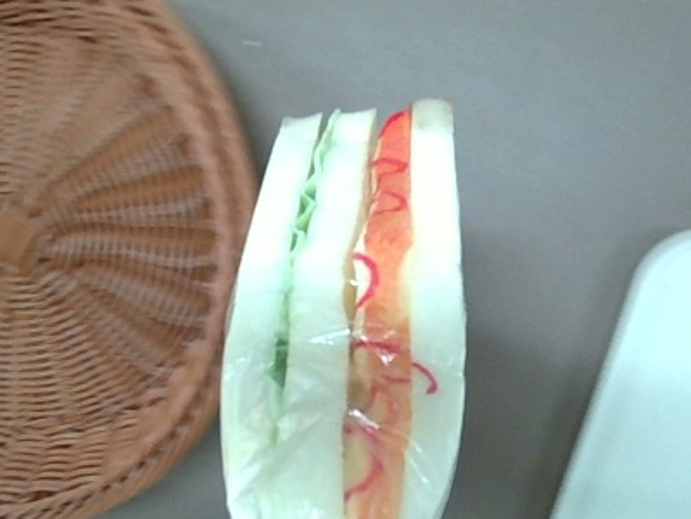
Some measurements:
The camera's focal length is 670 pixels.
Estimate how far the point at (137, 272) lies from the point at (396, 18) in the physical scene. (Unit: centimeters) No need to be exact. 19
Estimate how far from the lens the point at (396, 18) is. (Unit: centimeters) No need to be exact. 35
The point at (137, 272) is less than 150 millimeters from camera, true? No
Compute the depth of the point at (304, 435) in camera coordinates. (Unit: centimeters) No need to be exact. 11
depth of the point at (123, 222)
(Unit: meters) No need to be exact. 0.36
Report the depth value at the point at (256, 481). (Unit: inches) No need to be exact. 4
